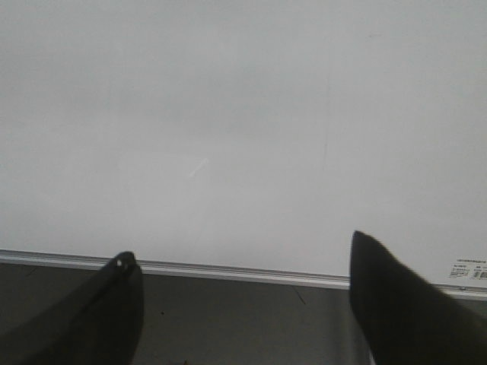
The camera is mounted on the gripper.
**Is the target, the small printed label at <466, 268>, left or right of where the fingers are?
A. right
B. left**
A

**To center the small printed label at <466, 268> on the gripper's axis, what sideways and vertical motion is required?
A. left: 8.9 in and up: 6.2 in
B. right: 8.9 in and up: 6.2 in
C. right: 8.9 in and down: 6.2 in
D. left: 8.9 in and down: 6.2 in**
C

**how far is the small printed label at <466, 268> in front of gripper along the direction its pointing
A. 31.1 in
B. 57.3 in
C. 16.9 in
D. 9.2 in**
D

